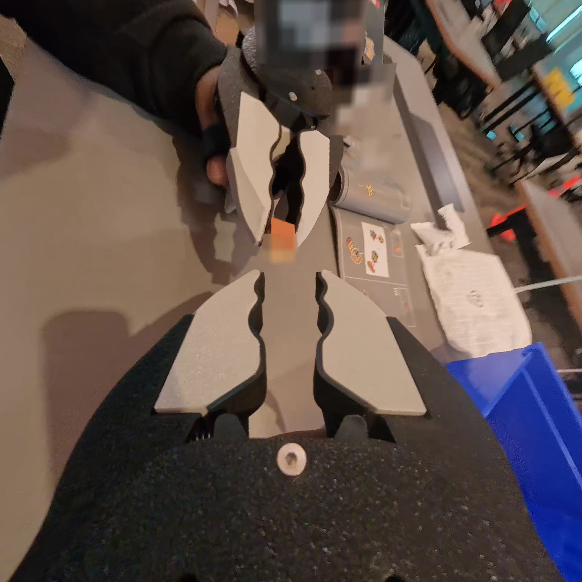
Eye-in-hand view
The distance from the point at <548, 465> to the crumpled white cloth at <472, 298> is 22 cm.
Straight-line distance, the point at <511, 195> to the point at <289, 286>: 475 cm.
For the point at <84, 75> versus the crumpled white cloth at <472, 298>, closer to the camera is the point at <84, 75>.
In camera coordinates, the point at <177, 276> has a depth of 21 cm.
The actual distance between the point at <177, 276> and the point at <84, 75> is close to 21 cm.
